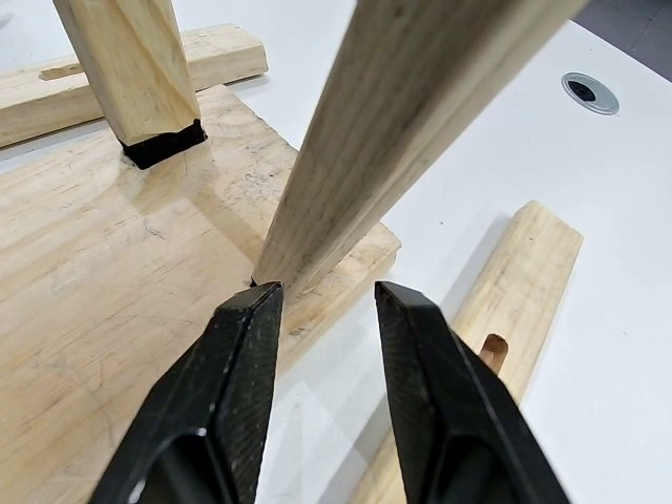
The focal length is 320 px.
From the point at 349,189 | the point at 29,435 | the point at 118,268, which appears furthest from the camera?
the point at 118,268

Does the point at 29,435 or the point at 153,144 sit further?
the point at 153,144

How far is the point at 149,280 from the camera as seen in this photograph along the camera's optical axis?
0.409ft

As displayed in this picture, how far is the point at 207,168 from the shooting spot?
0.507 ft

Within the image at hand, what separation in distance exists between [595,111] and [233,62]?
312 millimetres

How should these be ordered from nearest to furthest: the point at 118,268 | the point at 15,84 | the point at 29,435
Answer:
1. the point at 29,435
2. the point at 118,268
3. the point at 15,84

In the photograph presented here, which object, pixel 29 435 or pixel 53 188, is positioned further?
pixel 53 188

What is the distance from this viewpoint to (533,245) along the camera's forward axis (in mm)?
175

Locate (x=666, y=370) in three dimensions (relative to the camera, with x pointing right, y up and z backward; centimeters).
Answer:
(18.6, -5.4, -17.5)

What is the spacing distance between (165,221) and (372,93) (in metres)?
0.12

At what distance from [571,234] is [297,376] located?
171mm

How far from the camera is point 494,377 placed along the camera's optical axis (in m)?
0.06

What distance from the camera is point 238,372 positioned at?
6.4 cm

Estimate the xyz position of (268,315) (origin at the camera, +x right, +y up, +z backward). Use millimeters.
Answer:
(-18, -12, -88)

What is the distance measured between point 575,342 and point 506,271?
0.06m

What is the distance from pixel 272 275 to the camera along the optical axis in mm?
114

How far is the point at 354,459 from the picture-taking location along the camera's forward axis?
13.2 cm

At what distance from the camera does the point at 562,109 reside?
0.28 meters

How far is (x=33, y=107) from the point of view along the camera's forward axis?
160 millimetres

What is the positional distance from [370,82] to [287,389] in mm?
123

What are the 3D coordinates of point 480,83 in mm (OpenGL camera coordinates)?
(21, 27, -45)

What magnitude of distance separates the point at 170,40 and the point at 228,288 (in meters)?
0.10

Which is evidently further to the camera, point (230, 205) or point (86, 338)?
point (230, 205)
